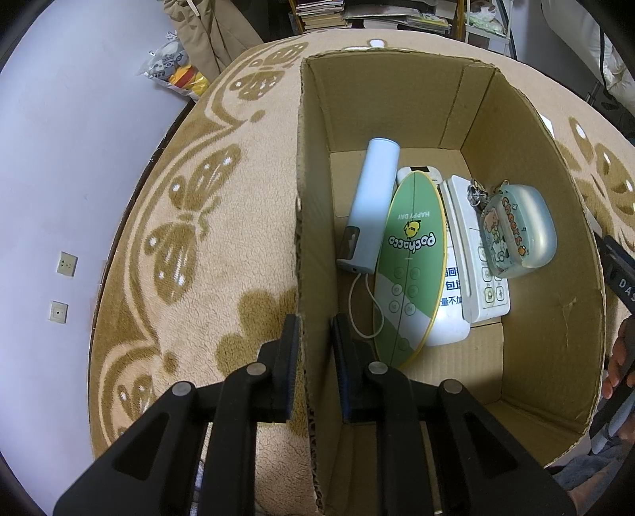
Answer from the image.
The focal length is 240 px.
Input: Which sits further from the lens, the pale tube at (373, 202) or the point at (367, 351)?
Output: Farther: the pale tube at (373, 202)
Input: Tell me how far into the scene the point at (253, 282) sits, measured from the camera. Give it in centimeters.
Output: 20.6 cm, roughly.
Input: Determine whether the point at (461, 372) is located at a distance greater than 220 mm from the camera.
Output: no
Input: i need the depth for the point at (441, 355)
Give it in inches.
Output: 6.1 in, roughly.
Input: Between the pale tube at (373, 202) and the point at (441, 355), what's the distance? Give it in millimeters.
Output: It comes to 124 mm.
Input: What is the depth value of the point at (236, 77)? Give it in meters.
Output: It's roughly 0.339 m from the lens.
